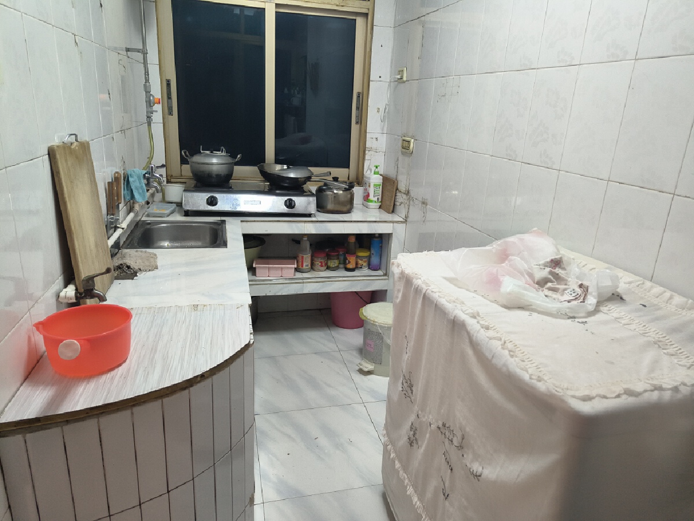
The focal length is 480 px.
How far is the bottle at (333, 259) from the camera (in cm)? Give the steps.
Opposite edges: (332, 248), (333, 270)
True size ≈ 12.6 cm
Size in pixels = √((333 − 332)² + (270 − 248)²) = 22 px
Depth = focal length × true size ÷ size in pixels = 480 × 12.6 ÷ 22 = 274.9 cm
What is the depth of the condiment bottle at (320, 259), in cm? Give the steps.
Opposite edges: (319, 249), (319, 271)
True size ≈ 13.0 cm
Size in pixels = 271 − 249 = 22 px
Depth = focal length × true size ÷ size in pixels = 480 × 13.0 ÷ 22 = 283.6 cm
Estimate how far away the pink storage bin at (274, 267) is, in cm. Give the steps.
Opposite edges: (253, 266), (296, 266)
True size ≈ 24.3 cm
Size in pixels = 296 − 253 = 43 px
Depth = focal length × true size ÷ size in pixels = 480 × 24.3 ÷ 43 = 271.3 cm
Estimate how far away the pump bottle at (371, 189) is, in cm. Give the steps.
Opposite edges: (375, 164), (372, 208)
True size ≈ 27.4 cm
Size in pixels = √((375 − 372)² + (208 − 164)²) = 44 px
Depth = focal length × true size ÷ size in pixels = 480 × 27.4 ÷ 44 = 298.9 cm
